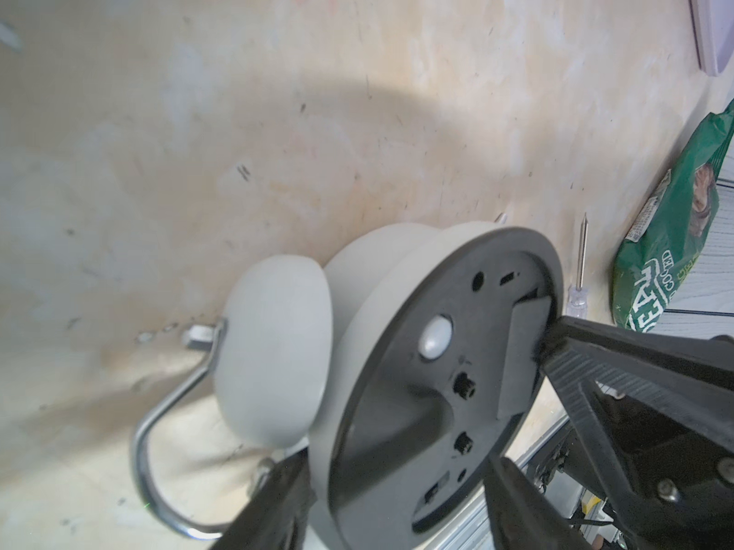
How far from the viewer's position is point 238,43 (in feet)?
0.272

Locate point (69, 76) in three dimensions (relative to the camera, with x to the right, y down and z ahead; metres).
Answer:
(-0.060, -0.037, 0.069)

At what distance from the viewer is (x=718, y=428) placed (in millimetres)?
86

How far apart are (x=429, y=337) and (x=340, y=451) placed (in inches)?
1.29

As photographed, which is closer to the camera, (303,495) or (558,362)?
(303,495)

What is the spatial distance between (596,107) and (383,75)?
174mm

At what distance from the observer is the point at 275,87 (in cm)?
9.0

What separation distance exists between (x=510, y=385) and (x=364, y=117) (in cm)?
10.7

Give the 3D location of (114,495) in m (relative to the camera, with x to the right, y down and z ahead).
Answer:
(-0.077, 0.063, 0.097)

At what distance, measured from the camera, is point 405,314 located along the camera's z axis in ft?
0.234

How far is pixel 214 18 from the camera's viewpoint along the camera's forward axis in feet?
0.259

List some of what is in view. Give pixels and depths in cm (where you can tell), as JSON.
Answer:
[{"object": "dark green bag", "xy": [672, 228], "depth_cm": 30.1}, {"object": "thin clear-handled screwdriver", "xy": [581, 272]}]

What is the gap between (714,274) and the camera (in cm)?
45.8

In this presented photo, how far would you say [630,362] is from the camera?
0.106 metres

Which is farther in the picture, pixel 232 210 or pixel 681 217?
pixel 681 217

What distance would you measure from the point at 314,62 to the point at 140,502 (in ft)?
0.459

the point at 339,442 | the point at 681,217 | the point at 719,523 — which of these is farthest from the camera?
the point at 681,217

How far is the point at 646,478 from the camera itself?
10.9 centimetres
